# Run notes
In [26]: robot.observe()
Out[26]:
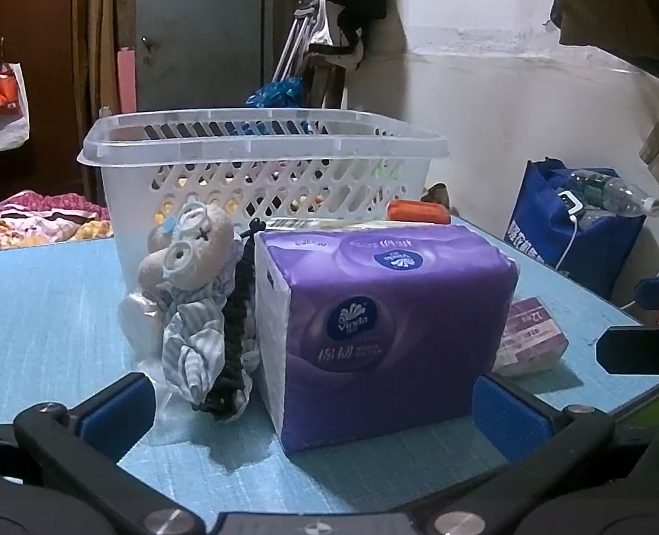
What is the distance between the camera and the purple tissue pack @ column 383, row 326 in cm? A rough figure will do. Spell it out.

Twenty-two centimetres

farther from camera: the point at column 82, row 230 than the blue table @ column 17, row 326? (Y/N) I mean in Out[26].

Y

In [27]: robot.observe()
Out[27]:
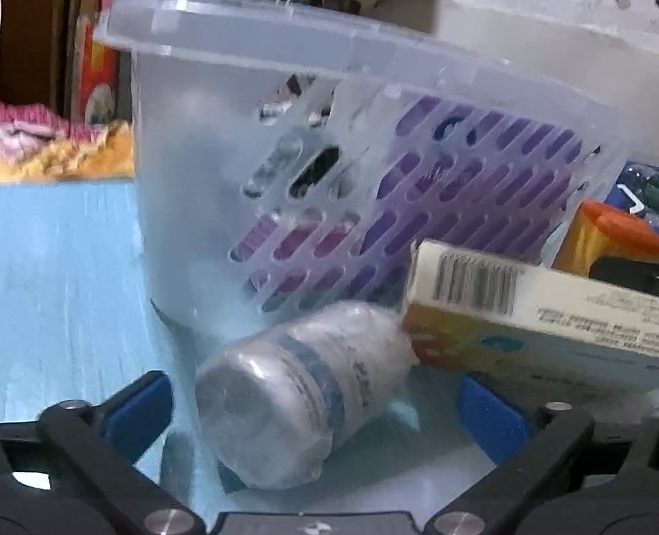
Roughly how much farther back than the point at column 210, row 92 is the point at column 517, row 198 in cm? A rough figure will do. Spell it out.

Eight centimetres

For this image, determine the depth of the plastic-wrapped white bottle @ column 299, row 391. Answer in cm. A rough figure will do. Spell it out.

Thirteen centimetres

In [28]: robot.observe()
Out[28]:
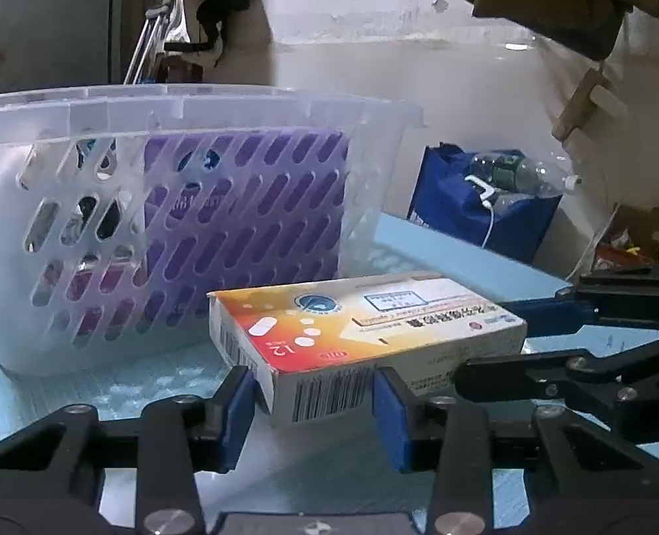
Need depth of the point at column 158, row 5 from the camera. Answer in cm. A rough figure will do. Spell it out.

One hundred sixty-five centimetres

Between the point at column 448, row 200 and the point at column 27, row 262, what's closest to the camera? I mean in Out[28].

The point at column 27, row 262

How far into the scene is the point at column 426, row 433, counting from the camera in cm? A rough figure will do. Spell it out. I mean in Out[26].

Twenty-six centimetres

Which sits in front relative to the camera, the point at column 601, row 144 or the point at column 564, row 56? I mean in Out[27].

The point at column 601, row 144

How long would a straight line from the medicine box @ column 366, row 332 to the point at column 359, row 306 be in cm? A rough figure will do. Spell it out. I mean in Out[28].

Two centimetres

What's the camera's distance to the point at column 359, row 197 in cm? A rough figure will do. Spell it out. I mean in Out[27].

Eighteen centimetres

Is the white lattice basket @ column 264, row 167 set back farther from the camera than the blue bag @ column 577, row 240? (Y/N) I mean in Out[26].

N

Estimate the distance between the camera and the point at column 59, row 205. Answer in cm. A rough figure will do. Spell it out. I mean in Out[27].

Twenty-seven centimetres

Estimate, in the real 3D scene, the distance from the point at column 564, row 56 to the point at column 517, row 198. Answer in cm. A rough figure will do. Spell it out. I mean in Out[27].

Eighty-seven centimetres

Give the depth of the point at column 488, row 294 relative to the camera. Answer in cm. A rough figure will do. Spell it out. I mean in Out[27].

Sixteen centimetres

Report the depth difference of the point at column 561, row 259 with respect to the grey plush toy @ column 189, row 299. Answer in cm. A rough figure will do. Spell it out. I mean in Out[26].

Forty-eight centimetres

